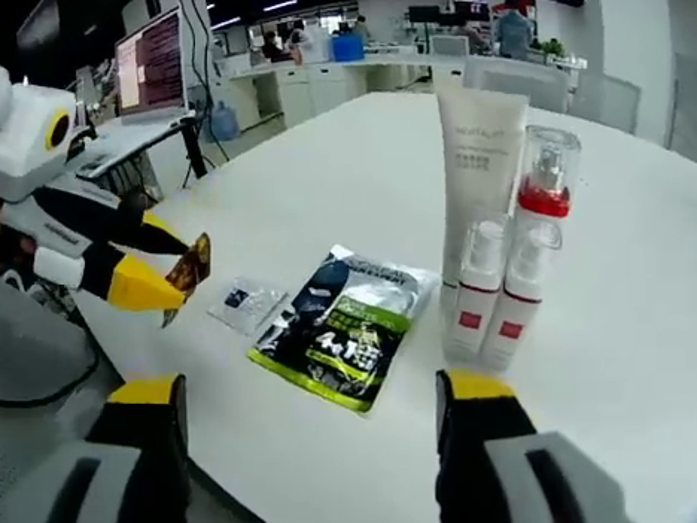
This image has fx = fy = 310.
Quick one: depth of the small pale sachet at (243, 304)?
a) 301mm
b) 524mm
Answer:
a) 301mm
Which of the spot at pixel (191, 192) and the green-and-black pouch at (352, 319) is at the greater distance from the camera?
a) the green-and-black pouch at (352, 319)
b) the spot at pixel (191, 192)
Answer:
b) the spot at pixel (191, 192)
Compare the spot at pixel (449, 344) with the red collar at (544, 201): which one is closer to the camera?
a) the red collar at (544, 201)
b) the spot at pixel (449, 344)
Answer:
a) the red collar at (544, 201)
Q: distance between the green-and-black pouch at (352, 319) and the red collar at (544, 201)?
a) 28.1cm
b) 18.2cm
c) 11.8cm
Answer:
b) 18.2cm
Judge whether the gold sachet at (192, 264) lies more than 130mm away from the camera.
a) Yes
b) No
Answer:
a) Yes
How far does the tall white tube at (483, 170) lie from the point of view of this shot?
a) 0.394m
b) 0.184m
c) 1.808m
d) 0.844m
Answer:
b) 0.184m
